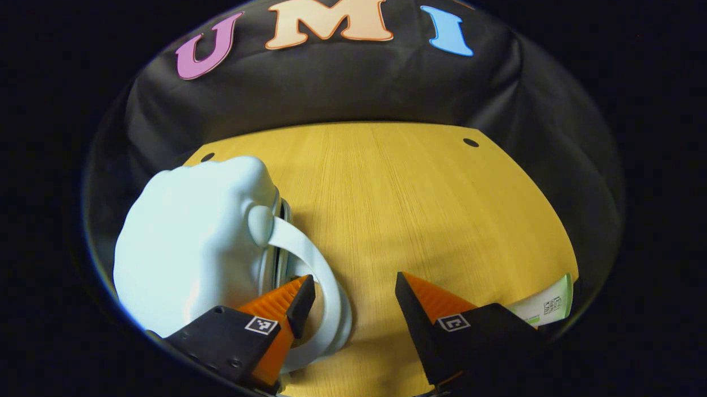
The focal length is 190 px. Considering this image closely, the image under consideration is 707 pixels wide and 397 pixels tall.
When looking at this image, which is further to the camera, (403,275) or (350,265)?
(350,265)

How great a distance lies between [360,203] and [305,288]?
17.8 centimetres

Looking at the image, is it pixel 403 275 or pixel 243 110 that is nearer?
pixel 403 275

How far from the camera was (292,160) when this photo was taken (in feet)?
1.181

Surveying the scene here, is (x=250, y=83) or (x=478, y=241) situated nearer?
(x=478, y=241)

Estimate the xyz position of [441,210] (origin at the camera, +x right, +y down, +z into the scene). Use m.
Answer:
(0.138, 0.021, 0.260)

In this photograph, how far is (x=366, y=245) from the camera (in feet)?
0.736

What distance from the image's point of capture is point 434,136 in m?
0.442

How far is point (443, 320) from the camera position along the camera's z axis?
0.195ft

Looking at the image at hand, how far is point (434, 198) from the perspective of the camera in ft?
0.913

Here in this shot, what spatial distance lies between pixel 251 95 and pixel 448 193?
0.581 m

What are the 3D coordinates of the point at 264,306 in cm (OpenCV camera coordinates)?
(-5.4, 7.3, 8.1)

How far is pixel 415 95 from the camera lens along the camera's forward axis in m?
0.435

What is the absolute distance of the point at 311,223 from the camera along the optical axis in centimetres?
25.0

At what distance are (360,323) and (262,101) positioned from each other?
2.017 ft

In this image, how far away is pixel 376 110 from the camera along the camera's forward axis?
0.481 meters

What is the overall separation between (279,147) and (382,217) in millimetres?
316

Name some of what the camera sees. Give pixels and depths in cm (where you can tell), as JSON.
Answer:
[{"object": "skin care tube", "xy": [549, 305]}, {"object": "pale blue suitcase", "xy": [194, 246]}, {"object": "wooden tabletop", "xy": [398, 195], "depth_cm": 28.4}]
